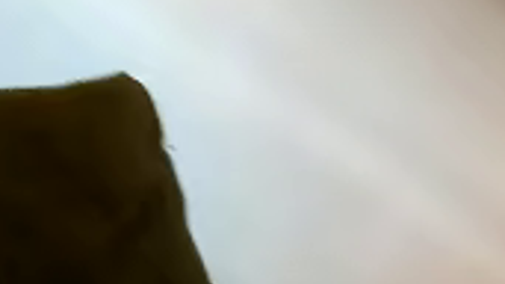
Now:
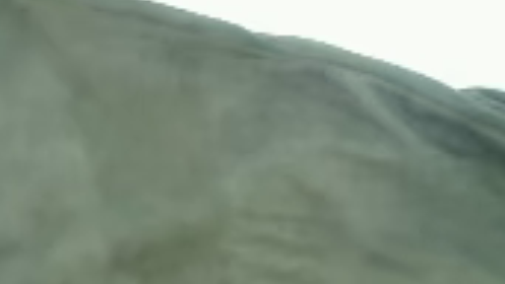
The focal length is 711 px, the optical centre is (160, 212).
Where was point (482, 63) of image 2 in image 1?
out of view
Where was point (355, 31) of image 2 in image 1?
out of view
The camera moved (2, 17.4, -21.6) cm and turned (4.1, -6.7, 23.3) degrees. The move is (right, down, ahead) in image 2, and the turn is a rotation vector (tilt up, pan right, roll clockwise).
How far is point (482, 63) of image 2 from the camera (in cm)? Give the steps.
Same point in image 1: out of view, so can't triangulate
Estimated depth ~ 40.8 cm
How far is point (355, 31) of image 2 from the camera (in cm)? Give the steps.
Same point in image 1: out of view, so can't triangulate
Estimated depth ~ 40.8 cm
